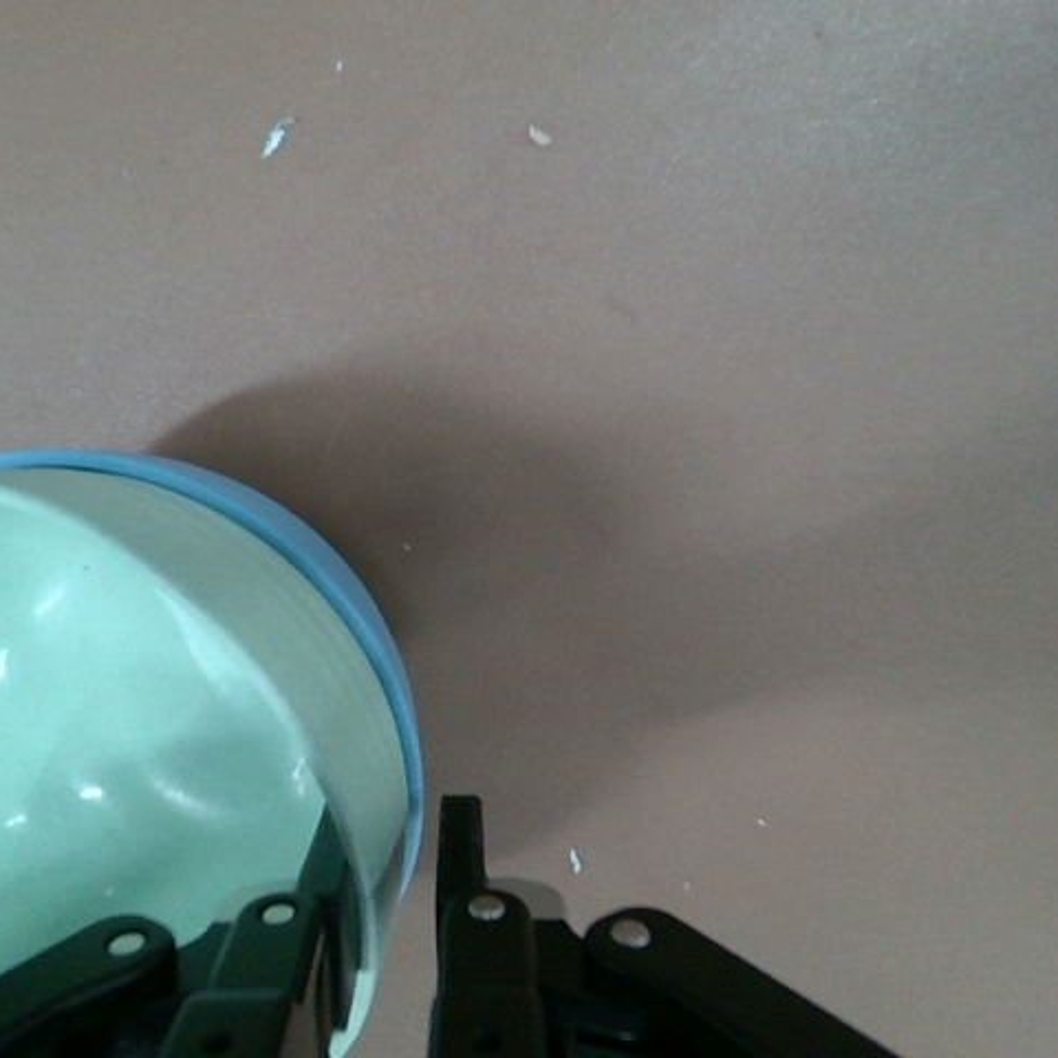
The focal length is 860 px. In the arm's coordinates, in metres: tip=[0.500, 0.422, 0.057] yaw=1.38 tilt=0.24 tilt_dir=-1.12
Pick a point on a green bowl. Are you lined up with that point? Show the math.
Green bowl: at (60, 730)
Going straight down, the gripper lands at: (403, 842)
Error right in the picture: about -0.089 m
Error up in the picture: about 0.004 m
Picture right, in the arm's axes = (cos(yaw), sin(yaw)) = (cos(1.38), sin(1.38)) = (0.190, 0.982)
Picture up, in the arm's axes = (-sin(yaw), cos(yaw)) = (-0.982, 0.190)
Move = error right * picture right + error up * picture up = -0.089 * (0.190, 0.982) + 0.004 * (-0.982, 0.190) = (-0.021, -0.087) m
Target = tip + move = (0.500, 0.422) + (-0.021, -0.087) = (0.479, 0.335) m
Distance to move = sqrt((-0.021)^2 + (-0.087)^2) = 0.089 m
Lined up (within 0.02 m)? 0.089 >= 0.02, so no
